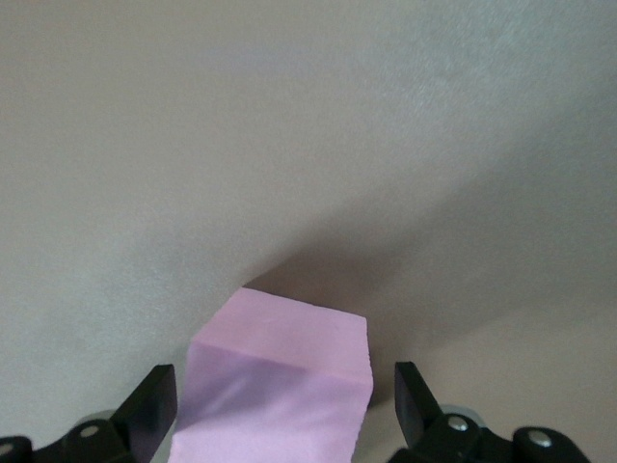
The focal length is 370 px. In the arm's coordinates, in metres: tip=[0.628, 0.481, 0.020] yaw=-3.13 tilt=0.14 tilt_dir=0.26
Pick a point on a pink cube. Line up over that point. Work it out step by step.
Pink cube: pixel (281, 377)
Going straight down, the gripper lands at: (286, 368)
Gap right in the image ≈ 0.005 m
Gap up in the image ≈ 0.018 m (measured in the arm's xy plane; from this camera angle, the point appears below the landing spot)
Image right, in the arm's axes = (cos(yaw), sin(yaw)) = (cos(-3.13), sin(-3.13)) = (-1.000, -0.012)
Image up, in the arm's axes = (-sin(yaw), cos(yaw)) = (0.012, -1.000)
Move = gap right × image right + gap up × image up = 0.005 × (-1.000, -0.012) + 0.018 × (0.012, -1.000) = (-0.005, -0.018) m
New position = tip + move = (0.628, 0.481) + (-0.005, -0.018) = (0.623, 0.463) m
Distance to move = √((-0.005)² + (-0.018)²) = 0.019 m
Lined up to begin with (within 0.02 m)? 0.019 < 0.02, so yes
